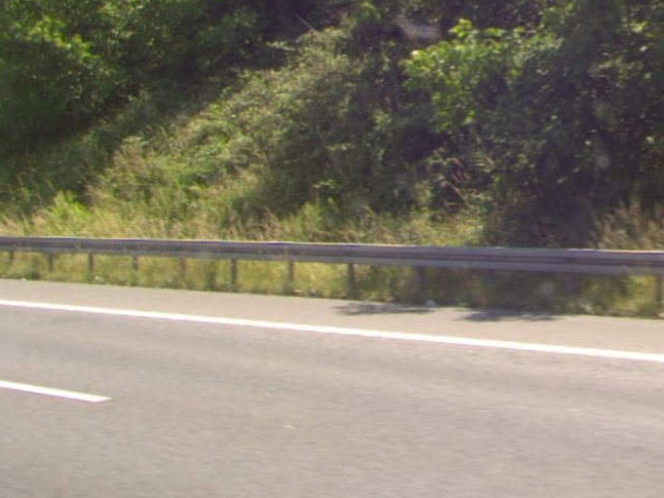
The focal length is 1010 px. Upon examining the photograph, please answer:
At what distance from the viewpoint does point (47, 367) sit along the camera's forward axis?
9.84m

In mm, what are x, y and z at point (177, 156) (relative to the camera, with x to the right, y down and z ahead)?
(-3616, -2151, 25190)

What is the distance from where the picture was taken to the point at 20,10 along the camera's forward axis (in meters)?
30.5

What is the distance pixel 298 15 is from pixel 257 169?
29.6 ft

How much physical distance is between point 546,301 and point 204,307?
4.85 m

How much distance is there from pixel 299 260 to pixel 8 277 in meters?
7.19

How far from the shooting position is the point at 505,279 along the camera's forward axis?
14.7 metres

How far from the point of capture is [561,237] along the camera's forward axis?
1688 centimetres

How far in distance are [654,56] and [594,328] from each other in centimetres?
535

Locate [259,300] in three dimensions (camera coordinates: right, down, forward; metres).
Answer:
(-1.04, 0.73, 15.72)

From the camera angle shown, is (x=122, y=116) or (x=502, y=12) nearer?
(x=502, y=12)

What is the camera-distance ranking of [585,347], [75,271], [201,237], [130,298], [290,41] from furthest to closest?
[290,41], [75,271], [201,237], [130,298], [585,347]

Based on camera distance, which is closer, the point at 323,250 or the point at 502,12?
the point at 323,250

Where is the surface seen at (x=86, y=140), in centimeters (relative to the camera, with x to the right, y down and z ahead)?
(-671, -296, 2979)

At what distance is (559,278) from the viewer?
13874mm

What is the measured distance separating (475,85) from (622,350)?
8.03 meters

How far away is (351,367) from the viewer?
361 inches

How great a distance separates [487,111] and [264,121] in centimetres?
915

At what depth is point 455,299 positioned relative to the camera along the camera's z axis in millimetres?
14791

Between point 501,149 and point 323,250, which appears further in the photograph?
point 501,149

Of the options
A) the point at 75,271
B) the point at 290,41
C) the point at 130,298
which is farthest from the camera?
the point at 290,41

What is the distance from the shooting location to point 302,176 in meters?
22.7

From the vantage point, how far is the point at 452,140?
2044 cm
